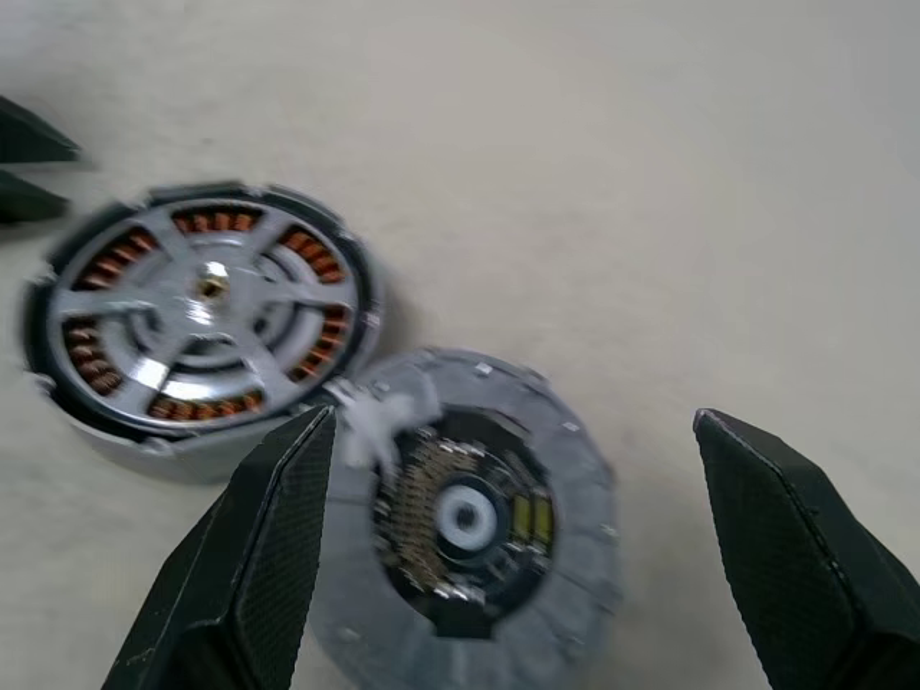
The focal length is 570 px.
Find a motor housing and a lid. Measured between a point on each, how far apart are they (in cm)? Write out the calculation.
Motor housing: at (200, 325), depth ≈ 16.0 cm
Lid: at (466, 525), depth ≈ 12.6 cm
Offset in the image plane ≈ 8.7 cm
Depth offset = 16.0 - 12.6 = 3.4 cm
Distance = sqrt(offset in the image plane^2 + depth offset^2) = sqrt(8.7^2 + 3.4^2) = 9.3 cm
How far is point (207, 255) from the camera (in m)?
0.172
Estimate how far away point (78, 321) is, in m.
0.158
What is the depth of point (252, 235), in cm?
17.9
